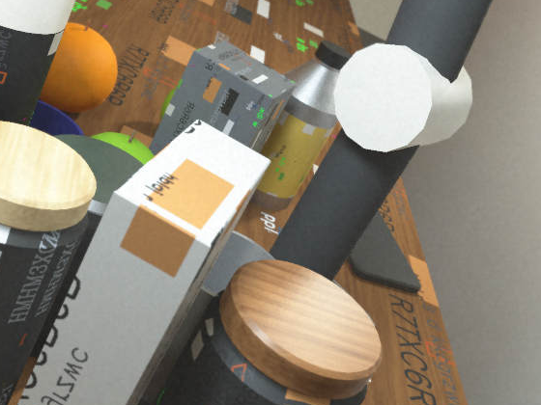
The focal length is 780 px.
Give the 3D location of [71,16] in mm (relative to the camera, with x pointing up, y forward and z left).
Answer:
(215, 900, 229)

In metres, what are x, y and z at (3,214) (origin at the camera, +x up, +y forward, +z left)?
(-0.005, 0.304, 0.105)

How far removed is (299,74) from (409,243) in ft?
0.769

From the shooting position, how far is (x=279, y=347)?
29.2cm

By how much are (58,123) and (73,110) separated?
5.7cm

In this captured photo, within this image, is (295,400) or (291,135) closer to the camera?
(295,400)

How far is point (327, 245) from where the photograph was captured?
495 millimetres

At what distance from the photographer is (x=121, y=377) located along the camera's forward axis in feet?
0.917

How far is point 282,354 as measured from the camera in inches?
11.47

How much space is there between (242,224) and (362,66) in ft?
0.857

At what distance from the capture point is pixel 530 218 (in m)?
1.213

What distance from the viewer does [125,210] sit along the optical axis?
25.4 cm

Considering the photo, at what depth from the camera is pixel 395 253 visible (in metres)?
0.757

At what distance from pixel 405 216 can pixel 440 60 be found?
443 mm

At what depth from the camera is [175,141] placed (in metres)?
0.303
